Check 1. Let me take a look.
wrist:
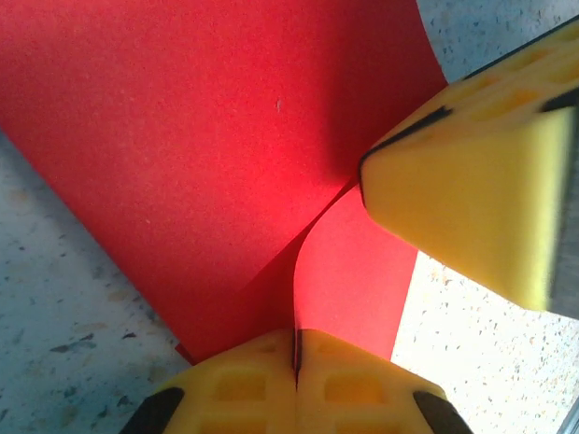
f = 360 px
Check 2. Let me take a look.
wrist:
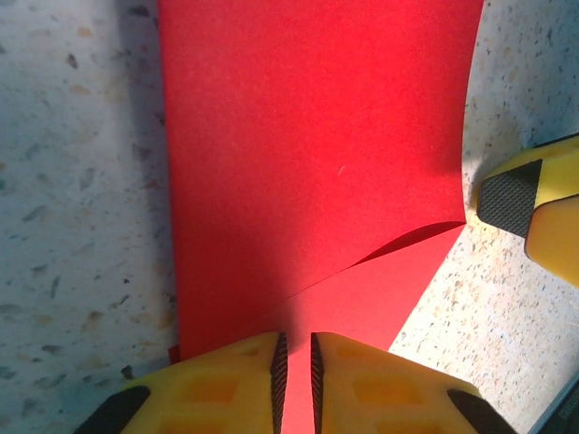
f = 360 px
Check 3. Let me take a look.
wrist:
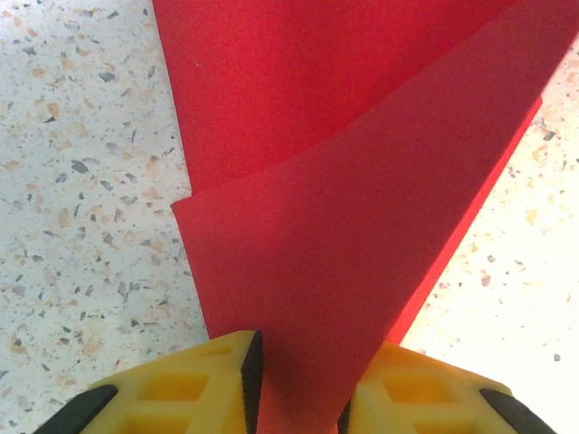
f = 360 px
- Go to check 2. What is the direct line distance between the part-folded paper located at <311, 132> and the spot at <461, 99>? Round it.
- 6 centimetres.
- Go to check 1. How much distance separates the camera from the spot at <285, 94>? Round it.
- 8 centimetres.
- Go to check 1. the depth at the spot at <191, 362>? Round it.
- 8 centimetres.
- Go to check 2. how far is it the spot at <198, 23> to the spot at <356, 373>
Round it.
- 7 centimetres.
